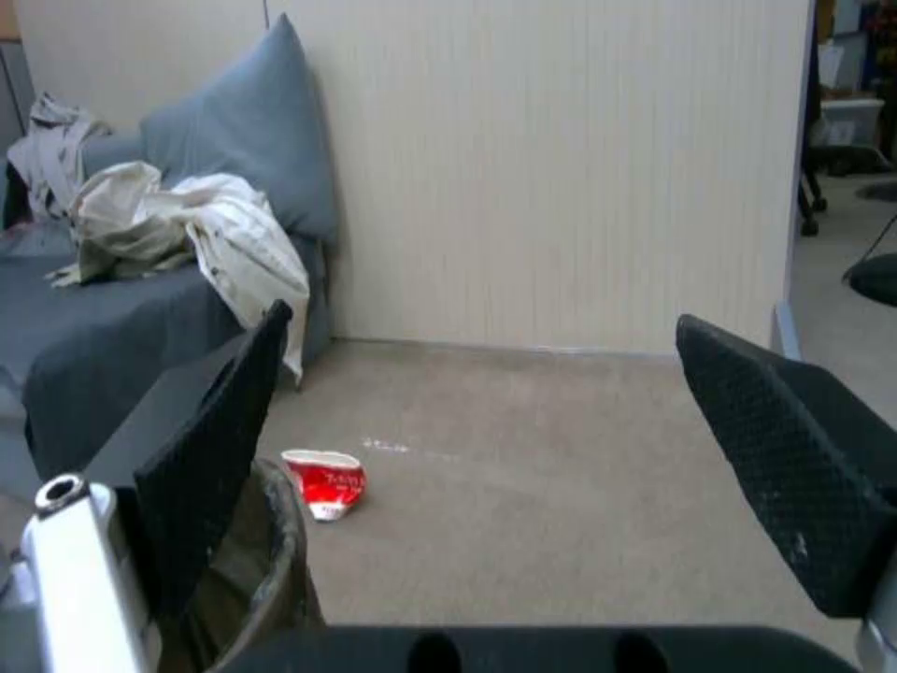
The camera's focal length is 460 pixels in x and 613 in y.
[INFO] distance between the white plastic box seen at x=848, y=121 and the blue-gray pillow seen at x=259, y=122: 3485 millimetres.
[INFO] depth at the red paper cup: 805 millimetres.
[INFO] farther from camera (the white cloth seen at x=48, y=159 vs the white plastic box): The white plastic box.
